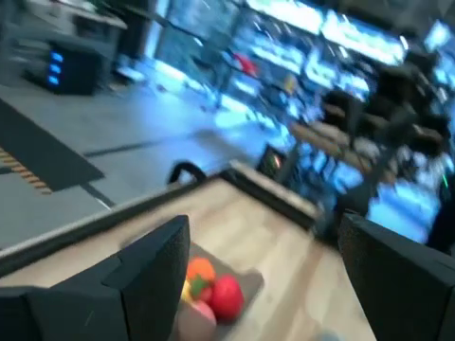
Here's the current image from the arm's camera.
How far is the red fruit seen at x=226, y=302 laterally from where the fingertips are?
left: 23 mm
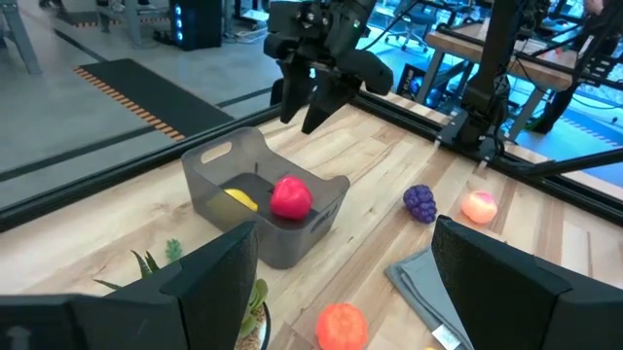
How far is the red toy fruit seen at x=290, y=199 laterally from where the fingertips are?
left: 44 mm
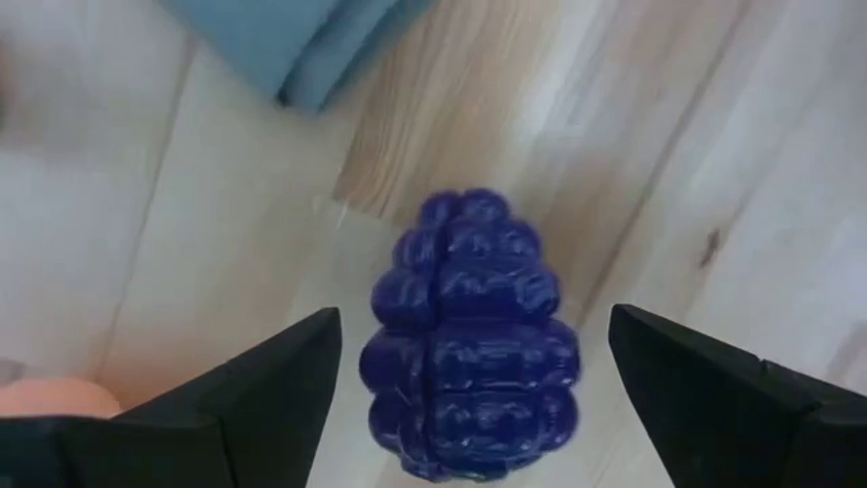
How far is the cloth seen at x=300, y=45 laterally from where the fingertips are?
left: 39 mm
